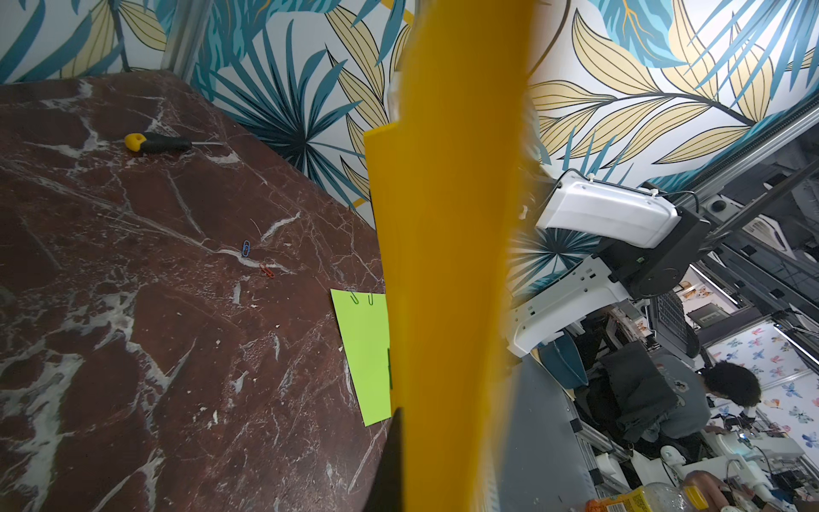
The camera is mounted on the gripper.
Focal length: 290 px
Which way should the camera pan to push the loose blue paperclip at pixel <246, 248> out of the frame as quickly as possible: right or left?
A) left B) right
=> B
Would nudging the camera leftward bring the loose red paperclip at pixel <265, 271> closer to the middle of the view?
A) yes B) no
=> A
